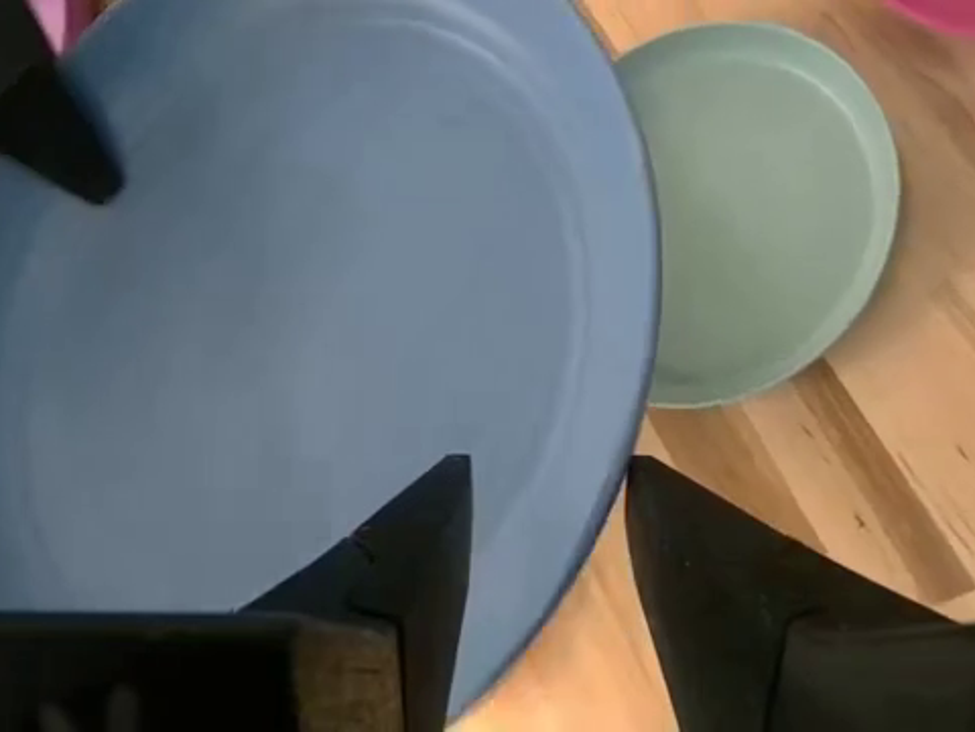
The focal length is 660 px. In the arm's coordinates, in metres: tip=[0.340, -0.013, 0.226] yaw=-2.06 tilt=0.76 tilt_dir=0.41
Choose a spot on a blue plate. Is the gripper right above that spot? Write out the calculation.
Blue plate: pixel (352, 295)
Going straight down, the gripper lands at: (832, 454)
Error right in the picture ≈ -0.073 m
Error up in the picture ≈ 0.045 m
Picture right, in the arm's axes = (cos(yaw), sin(yaw)) = (cos(-2.06), sin(-2.06)) = (-0.470, -0.883)
Picture up, in the arm's axes = (-sin(yaw), cos(yaw)) = (0.883, -0.470)
Move = error right · picture right + error up · picture up = -0.073 · (-0.470, -0.883) + 0.045 · (0.883, -0.470) = (0.074, 0.043) m
Goal = tip + move = (0.340, -0.013) + (0.074, 0.043) = (0.414, 0.030) m
Length of the move = √(0.074² + 0.043²) = 0.086 m
Lined up (within 0.02 m)? 0.086 ≥ 0.02, so no
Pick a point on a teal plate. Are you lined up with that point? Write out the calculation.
Teal plate: pixel (770, 145)
Going straight down, the gripper lands at: (832, 454)
Error right in the picture ≈ -0.019 m
Error up in the picture ≈ 0.148 m
Picture right, in the arm's axes = (cos(yaw), sin(yaw)) = (cos(-2.06), sin(-2.06)) = (-0.470, -0.883)
Picture up, in the arm's axes = (-sin(yaw), cos(yaw)) = (0.883, -0.470)
Move = error right · picture right + error up · picture up = -0.019 · (-0.470, -0.883) + 0.148 · (0.883, -0.470) = (0.140, -0.053) m
Goal = tip + move = (0.340, -0.013) + (0.140, -0.053) = (0.480, -0.066) m
Length of the move = √(0.140² + (-0.053)²) = 0.150 m
Lined up (within 0.02 m)? 0.150 ≥ 0.02, so no
